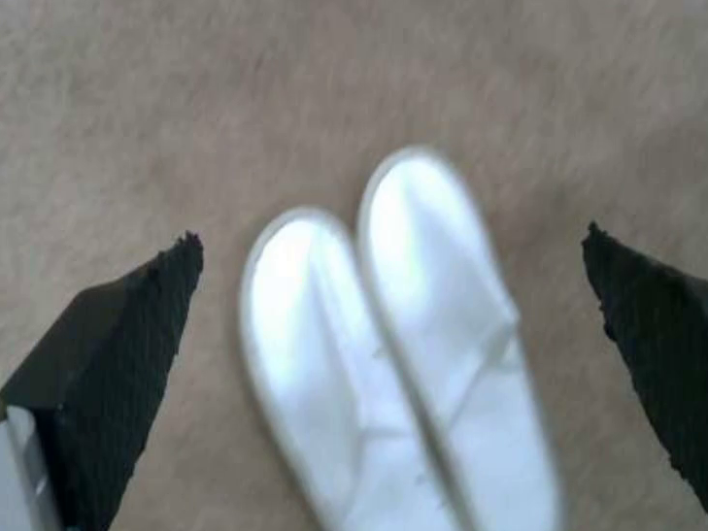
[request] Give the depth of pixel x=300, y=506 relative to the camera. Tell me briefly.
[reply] Approximately 35.7 cm.
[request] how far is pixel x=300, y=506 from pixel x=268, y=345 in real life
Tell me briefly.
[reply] Roughly 9.6 cm.
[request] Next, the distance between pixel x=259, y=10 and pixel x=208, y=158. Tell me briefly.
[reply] Roughly 10.4 cm in a straight line.
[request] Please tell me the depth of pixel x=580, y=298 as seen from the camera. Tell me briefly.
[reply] 41.0 cm, roughly.
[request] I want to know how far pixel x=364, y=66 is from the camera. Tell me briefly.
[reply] I'd say 39.9 cm.
